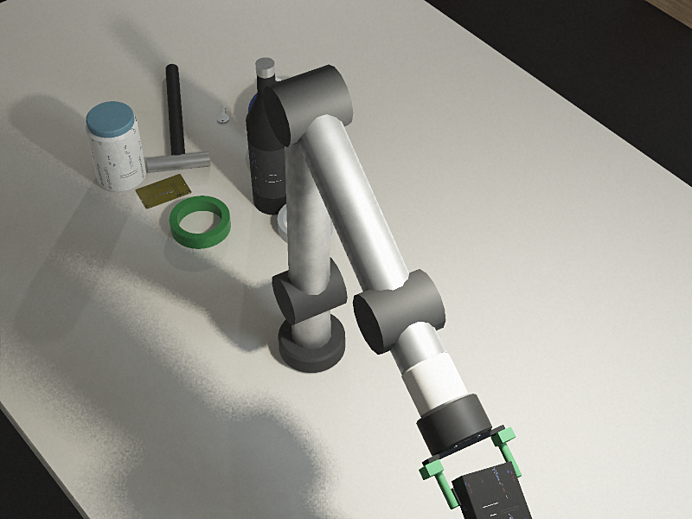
Prompt: Find the distance between the spot at (x=430, y=212) and the camera.
Response: 6.9ft

Prompt: what's the real distance the spot at (x=430, y=212) to the hammer near (x=176, y=132)
Response: 1.6ft

Prompt: The bottle near (x=265, y=148): more than 10ft from the lens or not?
Response: no

Prompt: Say whether the spot at (x=346, y=23) sits closer to the lens than the spot at (x=117, y=119) does.
Response: no

Prompt: Tell me the distance between the camera and the hammer near (x=176, y=132).
Response: 7.3ft

Prompt: Give me the range from the camera to the card near (x=163, y=191).
Response: 7.1ft

